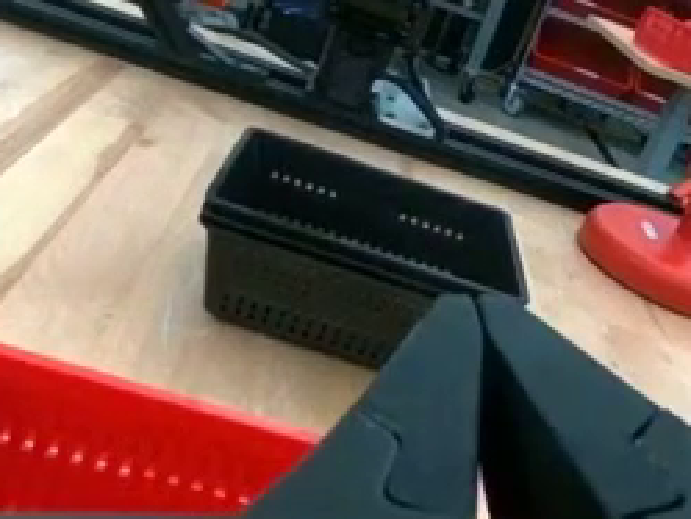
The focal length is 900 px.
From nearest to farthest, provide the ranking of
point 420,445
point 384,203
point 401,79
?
point 420,445 < point 384,203 < point 401,79

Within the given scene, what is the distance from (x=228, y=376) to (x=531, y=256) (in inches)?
11.87

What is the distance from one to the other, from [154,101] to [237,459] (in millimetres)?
452

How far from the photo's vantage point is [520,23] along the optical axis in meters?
3.876

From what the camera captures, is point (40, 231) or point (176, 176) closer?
point (40, 231)

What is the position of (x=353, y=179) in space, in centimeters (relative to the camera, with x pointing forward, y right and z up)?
(49.5, 0.5, 4.5)

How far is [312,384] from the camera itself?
41.6 cm

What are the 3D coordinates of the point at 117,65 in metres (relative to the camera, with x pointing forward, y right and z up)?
(0.709, -0.179, 0.154)

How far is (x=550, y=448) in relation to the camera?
0.073 m

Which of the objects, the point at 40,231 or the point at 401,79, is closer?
the point at 40,231

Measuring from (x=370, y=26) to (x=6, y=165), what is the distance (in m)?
0.322

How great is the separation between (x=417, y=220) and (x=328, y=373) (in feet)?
0.372

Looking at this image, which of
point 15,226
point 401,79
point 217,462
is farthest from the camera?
point 401,79

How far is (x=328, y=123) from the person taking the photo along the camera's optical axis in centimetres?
73.4

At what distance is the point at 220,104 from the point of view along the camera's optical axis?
70.7 cm

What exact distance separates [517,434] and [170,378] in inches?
12.47

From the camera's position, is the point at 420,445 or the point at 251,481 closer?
the point at 420,445

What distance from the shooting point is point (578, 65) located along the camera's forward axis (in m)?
3.850

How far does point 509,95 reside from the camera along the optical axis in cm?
380.8

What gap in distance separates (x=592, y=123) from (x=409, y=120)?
333.8cm

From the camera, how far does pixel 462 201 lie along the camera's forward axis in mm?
494

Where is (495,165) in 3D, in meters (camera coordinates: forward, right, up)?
(0.748, 0.126, 0.079)

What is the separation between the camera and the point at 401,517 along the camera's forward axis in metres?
0.058
